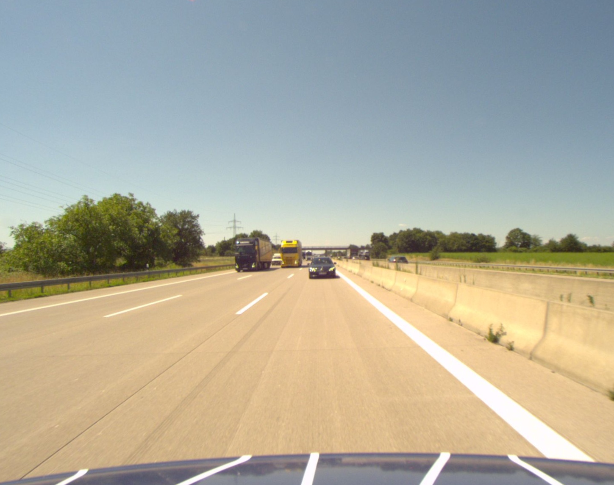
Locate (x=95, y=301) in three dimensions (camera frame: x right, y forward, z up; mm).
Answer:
(-8946, 16396, -2505)

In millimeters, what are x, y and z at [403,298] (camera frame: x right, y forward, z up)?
(3334, 13162, -1944)

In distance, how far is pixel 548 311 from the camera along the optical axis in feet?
28.1

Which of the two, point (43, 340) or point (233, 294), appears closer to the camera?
point (43, 340)

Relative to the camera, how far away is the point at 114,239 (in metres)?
37.7

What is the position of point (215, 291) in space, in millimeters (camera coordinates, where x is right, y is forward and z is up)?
(-4578, 19287, -2461)

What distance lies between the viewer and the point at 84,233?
3653 cm

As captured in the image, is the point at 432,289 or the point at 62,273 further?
the point at 62,273

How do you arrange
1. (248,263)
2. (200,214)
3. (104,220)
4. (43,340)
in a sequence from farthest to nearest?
1. (200,214)
2. (248,263)
3. (104,220)
4. (43,340)

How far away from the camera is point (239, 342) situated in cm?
753

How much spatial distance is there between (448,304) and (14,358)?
889 cm

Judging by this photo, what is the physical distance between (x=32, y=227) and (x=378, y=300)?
107 ft

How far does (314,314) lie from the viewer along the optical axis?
10844mm

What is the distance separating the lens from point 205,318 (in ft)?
35.1

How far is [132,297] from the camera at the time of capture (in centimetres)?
1728

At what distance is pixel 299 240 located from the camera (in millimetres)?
56962

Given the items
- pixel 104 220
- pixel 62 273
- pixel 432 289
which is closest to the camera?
pixel 432 289

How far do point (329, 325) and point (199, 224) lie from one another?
5387 centimetres

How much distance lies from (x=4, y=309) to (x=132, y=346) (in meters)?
10.7

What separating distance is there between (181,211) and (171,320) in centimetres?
5227

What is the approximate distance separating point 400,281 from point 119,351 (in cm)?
1038

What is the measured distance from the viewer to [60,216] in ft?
122
